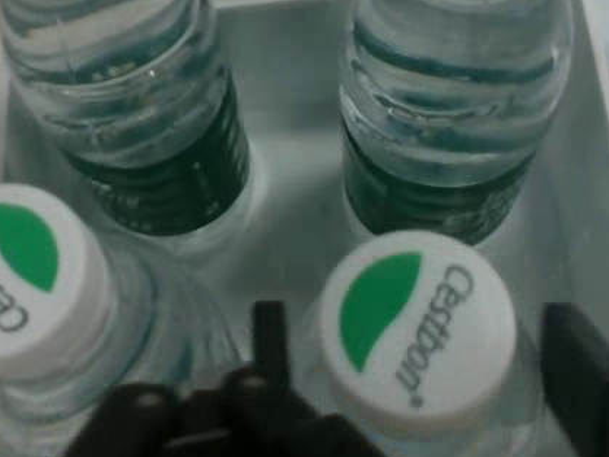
The bottle located at (421, 333) sits 154 millimetres from the camera.
The point at (433, 97) appears at a camera distance of 212 millimetres.
Comparing the point at (205, 120) with the neighbour located at (12, 289), the object at greater depth is the point at (205, 120).
The distance from the camera to the point at (403, 194) is 258 millimetres.
The camera's distance to the point at (285, 53) comes out to 320 millimetres.
Judging by eye, the point at (192, 5) is 221 millimetres from the camera.
The neighbour located at (12, 289) and the bottle located at (421, 333) are 69 millimetres apart.
